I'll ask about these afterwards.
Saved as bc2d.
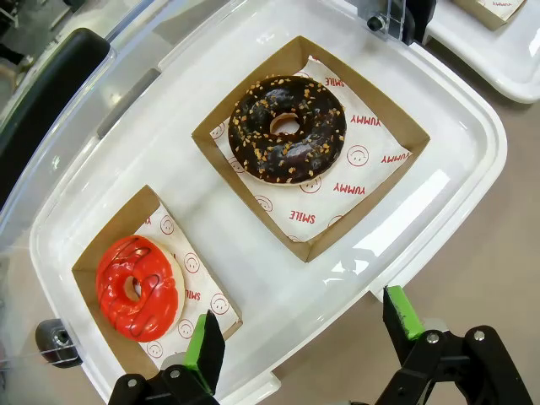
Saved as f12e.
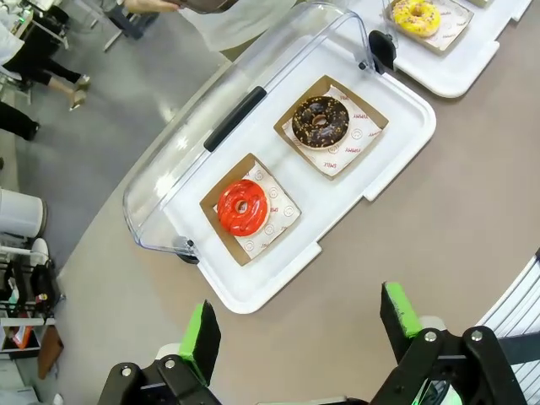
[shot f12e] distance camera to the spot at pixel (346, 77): 489 mm.
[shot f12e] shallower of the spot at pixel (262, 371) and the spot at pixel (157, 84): The spot at pixel (262, 371).
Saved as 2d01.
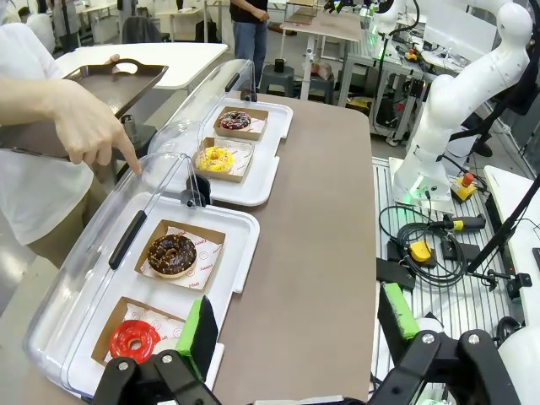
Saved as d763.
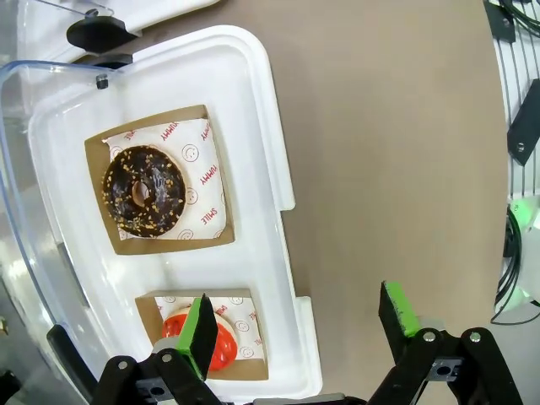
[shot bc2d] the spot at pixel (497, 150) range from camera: 195 mm.
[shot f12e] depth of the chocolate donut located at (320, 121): 477 mm.
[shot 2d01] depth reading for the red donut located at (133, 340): 431 mm.
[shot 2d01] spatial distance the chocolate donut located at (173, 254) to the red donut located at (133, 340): 178 mm.
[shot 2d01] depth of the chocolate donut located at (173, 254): 549 mm.
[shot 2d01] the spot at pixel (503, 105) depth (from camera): 1911 mm.
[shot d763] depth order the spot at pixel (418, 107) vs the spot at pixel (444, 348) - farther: The spot at pixel (418, 107).
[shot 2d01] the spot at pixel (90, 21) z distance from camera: 3891 mm.
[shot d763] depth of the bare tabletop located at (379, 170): 288 mm.
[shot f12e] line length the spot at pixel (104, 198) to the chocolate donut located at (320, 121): 2024 mm.
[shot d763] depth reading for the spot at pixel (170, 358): 94 mm.
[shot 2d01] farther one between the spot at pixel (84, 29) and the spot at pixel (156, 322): The spot at pixel (84, 29).
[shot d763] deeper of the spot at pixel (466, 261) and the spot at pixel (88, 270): The spot at pixel (88, 270).
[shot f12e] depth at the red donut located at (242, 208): 496 mm.
